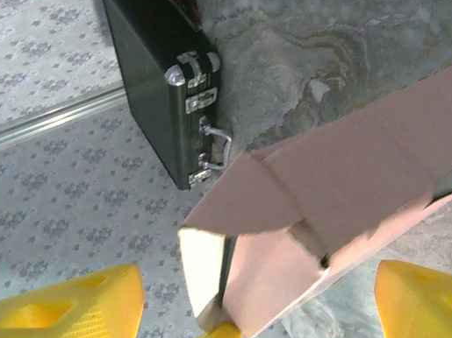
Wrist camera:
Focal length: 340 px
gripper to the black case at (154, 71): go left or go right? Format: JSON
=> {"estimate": "left"}
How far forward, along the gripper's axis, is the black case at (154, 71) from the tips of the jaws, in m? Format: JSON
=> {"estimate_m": 0.322}
